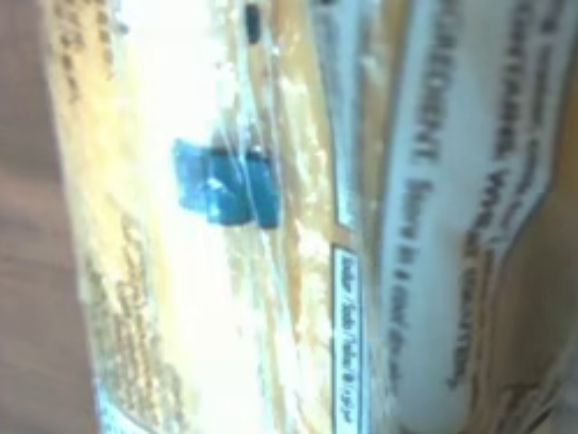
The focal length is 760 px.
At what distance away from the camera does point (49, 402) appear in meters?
0.191

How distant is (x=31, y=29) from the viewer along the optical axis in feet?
0.451

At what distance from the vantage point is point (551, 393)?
0.107 m

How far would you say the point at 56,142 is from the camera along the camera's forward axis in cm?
14.4

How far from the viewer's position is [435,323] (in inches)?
2.81

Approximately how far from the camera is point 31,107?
0.147m
